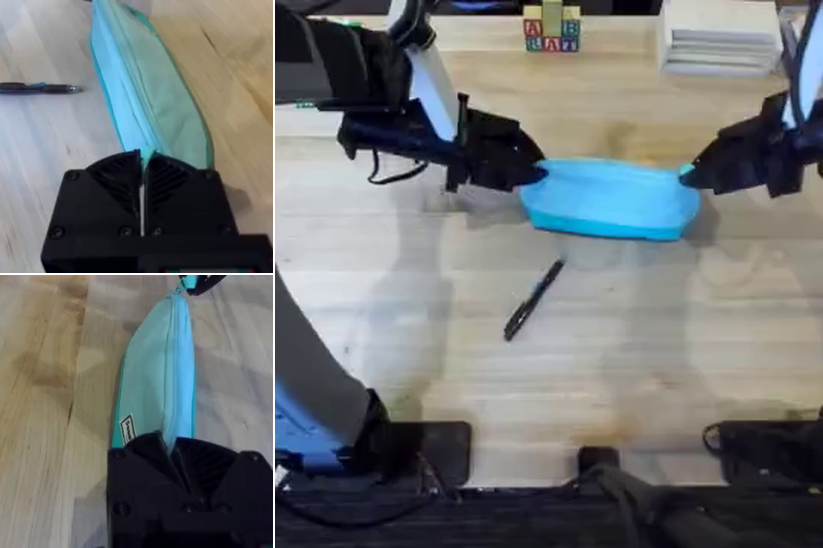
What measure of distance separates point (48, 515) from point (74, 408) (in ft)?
0.382

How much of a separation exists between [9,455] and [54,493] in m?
0.057

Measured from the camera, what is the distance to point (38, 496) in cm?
23.3

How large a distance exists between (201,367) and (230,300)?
209mm

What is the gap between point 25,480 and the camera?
23.8 centimetres

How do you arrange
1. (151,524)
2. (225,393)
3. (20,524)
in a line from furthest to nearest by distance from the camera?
(225,393), (20,524), (151,524)

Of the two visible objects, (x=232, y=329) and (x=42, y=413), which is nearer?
(x=42, y=413)

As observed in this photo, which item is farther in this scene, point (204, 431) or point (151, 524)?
point (204, 431)

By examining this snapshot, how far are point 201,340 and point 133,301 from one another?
0.406ft

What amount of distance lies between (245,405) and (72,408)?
220 millimetres

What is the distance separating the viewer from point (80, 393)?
12.28 inches

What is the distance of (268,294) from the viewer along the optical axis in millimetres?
580

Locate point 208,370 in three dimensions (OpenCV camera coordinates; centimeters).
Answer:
(9.8, -5.7, 39.4)

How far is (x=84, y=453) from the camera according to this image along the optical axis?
0.270m

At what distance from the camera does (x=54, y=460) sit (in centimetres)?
25.7

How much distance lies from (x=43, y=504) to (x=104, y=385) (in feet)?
0.504

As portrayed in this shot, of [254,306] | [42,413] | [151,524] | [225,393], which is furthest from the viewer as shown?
[254,306]

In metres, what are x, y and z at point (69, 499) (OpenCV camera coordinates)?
(-0.060, 0.079, 0.240)

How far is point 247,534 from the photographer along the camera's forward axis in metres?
0.091

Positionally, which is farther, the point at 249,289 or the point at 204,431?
the point at 249,289

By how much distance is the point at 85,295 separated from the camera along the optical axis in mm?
427

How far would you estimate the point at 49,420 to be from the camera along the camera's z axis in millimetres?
280

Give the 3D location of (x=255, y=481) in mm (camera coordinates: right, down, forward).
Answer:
(48, 29, 119)
